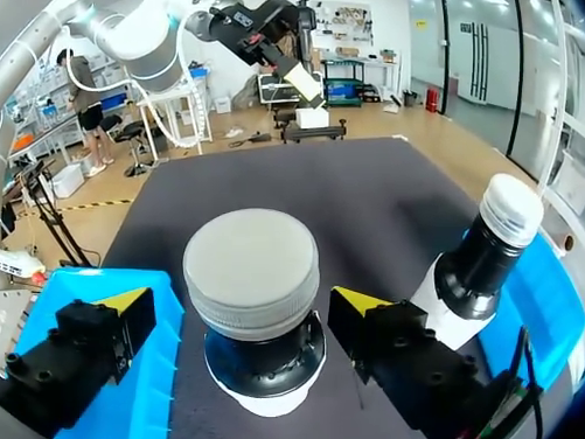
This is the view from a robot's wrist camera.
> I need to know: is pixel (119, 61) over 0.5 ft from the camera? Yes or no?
Yes
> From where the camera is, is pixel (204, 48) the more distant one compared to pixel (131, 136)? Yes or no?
Yes
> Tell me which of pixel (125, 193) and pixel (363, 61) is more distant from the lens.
Pixel (363, 61)
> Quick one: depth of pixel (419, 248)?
1.1 ft
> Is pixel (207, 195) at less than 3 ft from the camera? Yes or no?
Yes
